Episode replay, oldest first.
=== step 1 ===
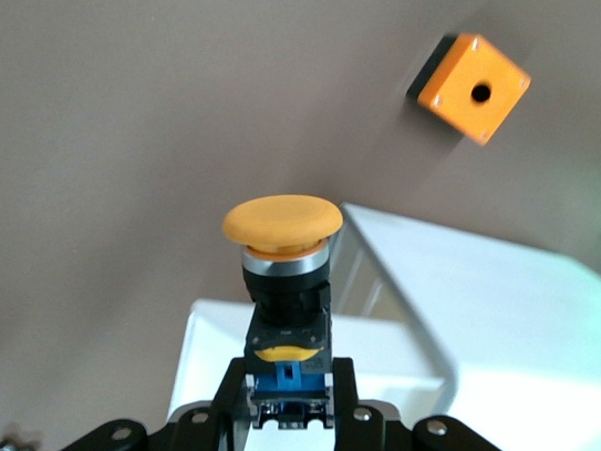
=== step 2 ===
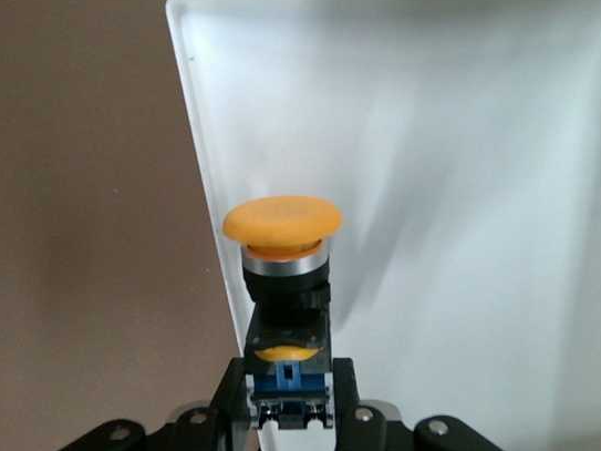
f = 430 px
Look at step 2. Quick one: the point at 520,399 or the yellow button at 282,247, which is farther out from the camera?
the point at 520,399
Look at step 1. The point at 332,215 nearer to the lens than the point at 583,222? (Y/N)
Y
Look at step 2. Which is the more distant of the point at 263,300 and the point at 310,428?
the point at 310,428
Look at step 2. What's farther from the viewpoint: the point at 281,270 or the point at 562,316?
the point at 562,316
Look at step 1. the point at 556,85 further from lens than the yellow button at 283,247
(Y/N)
Y
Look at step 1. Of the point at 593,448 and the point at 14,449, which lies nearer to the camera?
the point at 593,448
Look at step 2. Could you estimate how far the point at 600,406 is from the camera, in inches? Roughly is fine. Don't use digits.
eleven inches
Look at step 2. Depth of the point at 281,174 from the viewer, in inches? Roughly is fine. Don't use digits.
eight inches
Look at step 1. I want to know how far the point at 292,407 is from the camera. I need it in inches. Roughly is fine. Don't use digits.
six inches
